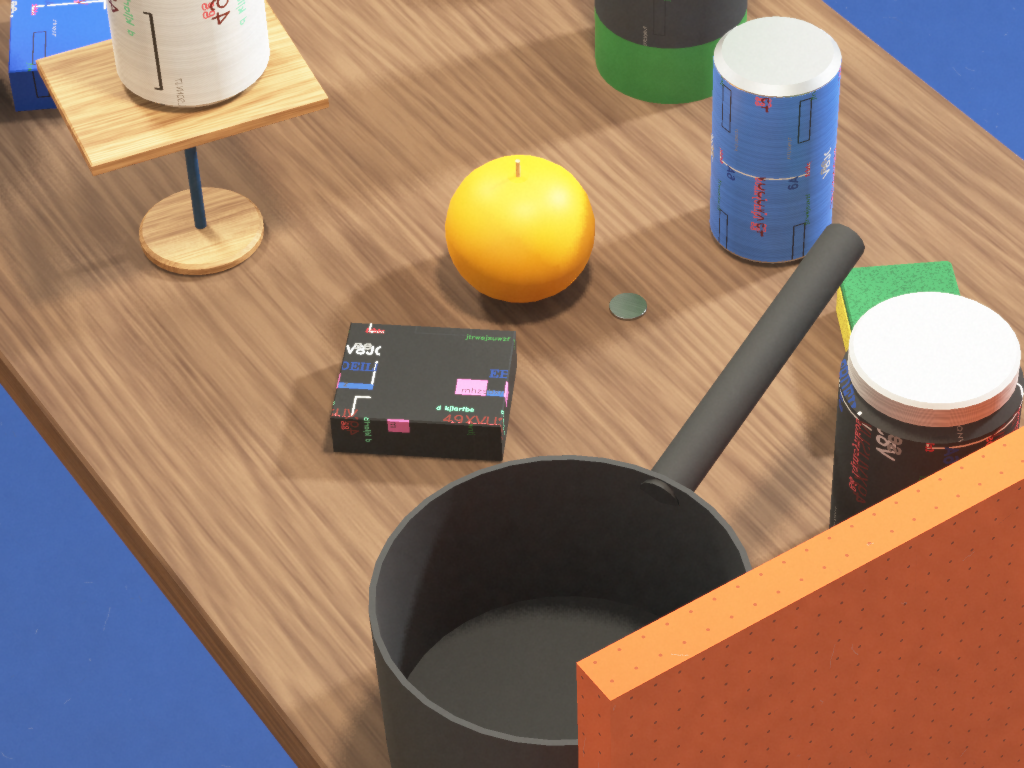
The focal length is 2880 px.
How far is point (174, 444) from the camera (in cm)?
147.1
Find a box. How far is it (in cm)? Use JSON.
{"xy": [424, 391], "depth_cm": 145.6}
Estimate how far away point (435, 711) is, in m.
1.22
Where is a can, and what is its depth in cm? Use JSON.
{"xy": [773, 138], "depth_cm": 149.1}
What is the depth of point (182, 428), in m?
1.48
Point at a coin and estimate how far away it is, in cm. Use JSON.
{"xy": [628, 306], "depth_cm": 153.2}
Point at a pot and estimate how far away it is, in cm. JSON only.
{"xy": [563, 564], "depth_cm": 136.8}
